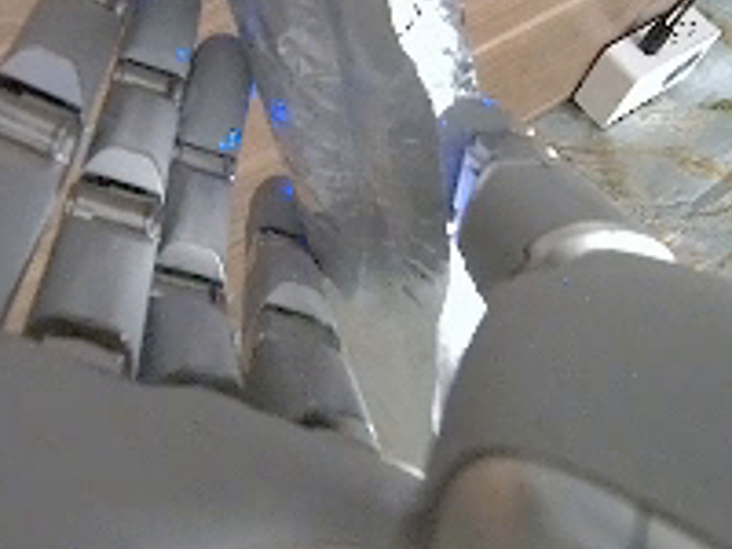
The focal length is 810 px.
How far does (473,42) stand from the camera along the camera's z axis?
60.9 centimetres

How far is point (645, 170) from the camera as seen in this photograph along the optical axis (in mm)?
797

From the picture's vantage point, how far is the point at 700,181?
792mm

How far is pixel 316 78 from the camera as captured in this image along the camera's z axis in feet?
0.397

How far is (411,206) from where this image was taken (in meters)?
0.129

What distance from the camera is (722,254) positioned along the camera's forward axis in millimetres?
727

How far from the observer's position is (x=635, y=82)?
32.00 inches

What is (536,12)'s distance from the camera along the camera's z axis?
64.8 centimetres
